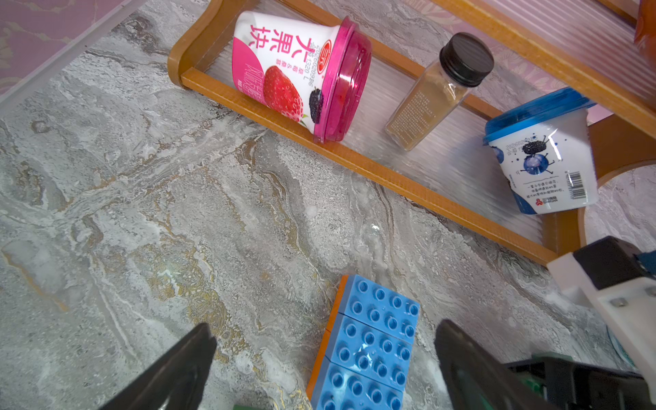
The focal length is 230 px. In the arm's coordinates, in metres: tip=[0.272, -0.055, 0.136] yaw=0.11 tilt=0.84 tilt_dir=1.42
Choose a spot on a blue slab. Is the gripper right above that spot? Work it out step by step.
Blue slab: at (344, 390)
Spot straight below the gripper: (288, 307)
Gap right in the picture ≈ 0.039 m
Gap up in the picture ≈ -0.051 m
Picture right, in the arm's axes = (cos(yaw), sin(yaw)) = (cos(0.11), sin(0.11)) = (0.994, 0.110)
Picture up, in the arm's axes = (-sin(yaw), cos(yaw)) = (-0.110, 0.994)
Move = gap right * picture right + gap up * picture up = 0.039 * (0.994, 0.110) + (-0.051) * (-0.110, 0.994) = (0.044, -0.046) m
New position = tip + move = (0.272, -0.055) + (0.044, -0.046) = (0.316, -0.101) m
Length of the move = sqrt(0.044^2 + (-0.046)^2) = 0.064 m
Lined up (within 0.02 m)? 0.064 >= 0.02, so no
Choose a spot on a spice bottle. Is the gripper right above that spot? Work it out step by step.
Spice bottle: at (456, 73)
Spot straight below the gripper: (288, 307)
Gap right in the picture ≈ 0.115 m
Gap up in the picture ≈ 0.170 m
Picture right, in the arm's axes = (cos(yaw), sin(yaw)) = (cos(0.11), sin(0.11)) = (0.994, 0.110)
Picture up, in the arm's axes = (-sin(yaw), cos(yaw)) = (-0.110, 0.994)
Move = gap right * picture right + gap up * picture up = 0.115 * (0.994, 0.110) + 0.170 * (-0.110, 0.994) = (0.096, 0.182) m
New position = tip + move = (0.272, -0.055) + (0.096, 0.182) = (0.368, 0.127) m
Length of the move = sqrt(0.096^2 + 0.182^2) = 0.206 m
Lined up (within 0.02 m)? 0.206 >= 0.02, so no
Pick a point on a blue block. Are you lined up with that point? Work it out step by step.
Blue block: at (370, 303)
Spot straight below the gripper: (288, 307)
Gap right in the picture ≈ 0.063 m
Gap up in the picture ≈ 0.004 m
Picture right, in the arm's axes = (cos(yaw), sin(yaw)) = (cos(0.11), sin(0.11)) = (0.994, 0.110)
Picture up, in the arm's axes = (-sin(yaw), cos(yaw)) = (-0.110, 0.994)
Move = gap right * picture right + gap up * picture up = 0.063 * (0.994, 0.110) + 0.004 * (-0.110, 0.994) = (0.062, 0.011) m
New position = tip + move = (0.272, -0.055) + (0.062, 0.011) = (0.334, -0.044) m
Length of the move = sqrt(0.062^2 + 0.011^2) = 0.063 m
Lined up (within 0.02 m)? 0.063 >= 0.02, so no
